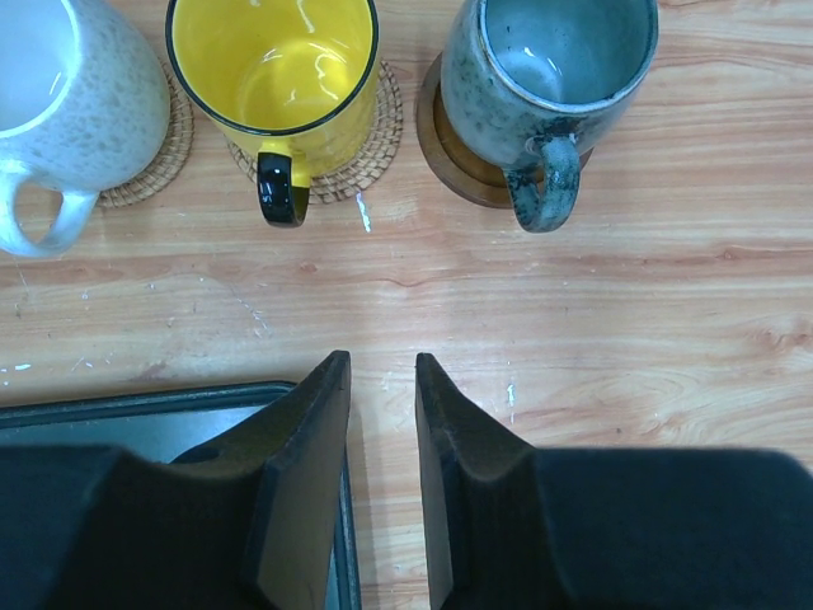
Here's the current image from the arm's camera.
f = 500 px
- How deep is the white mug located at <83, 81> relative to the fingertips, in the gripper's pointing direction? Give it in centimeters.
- Close to 12 cm.
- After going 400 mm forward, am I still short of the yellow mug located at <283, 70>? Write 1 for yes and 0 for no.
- 0
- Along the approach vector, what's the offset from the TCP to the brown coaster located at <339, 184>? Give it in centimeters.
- The brown coaster located at <339, 184> is 16 cm ahead.
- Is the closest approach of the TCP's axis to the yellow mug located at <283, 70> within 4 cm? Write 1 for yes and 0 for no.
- 0
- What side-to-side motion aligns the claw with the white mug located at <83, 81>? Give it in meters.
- Should be 0.13 m left.
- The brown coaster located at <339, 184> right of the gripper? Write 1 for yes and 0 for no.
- 0
